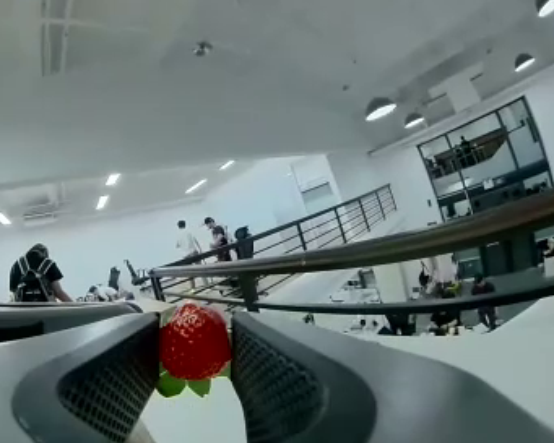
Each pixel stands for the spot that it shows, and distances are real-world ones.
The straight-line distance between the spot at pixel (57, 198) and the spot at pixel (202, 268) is 661 centimetres.
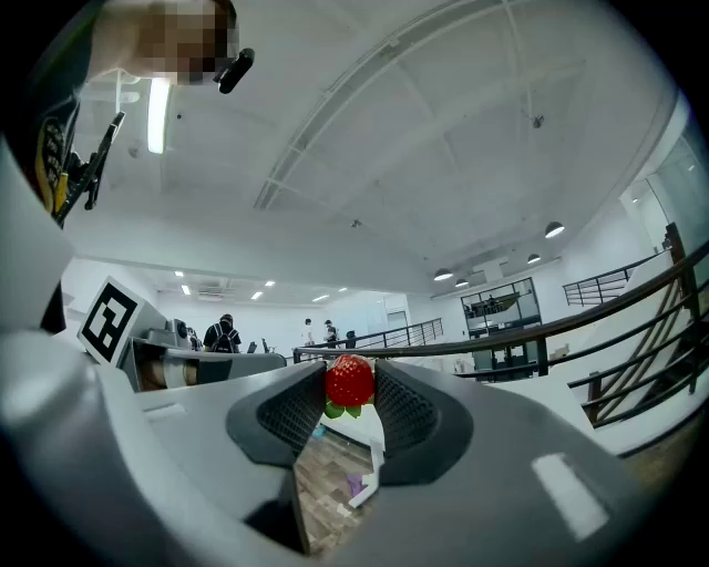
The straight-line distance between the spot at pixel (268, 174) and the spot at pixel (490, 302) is 942 centimetres.
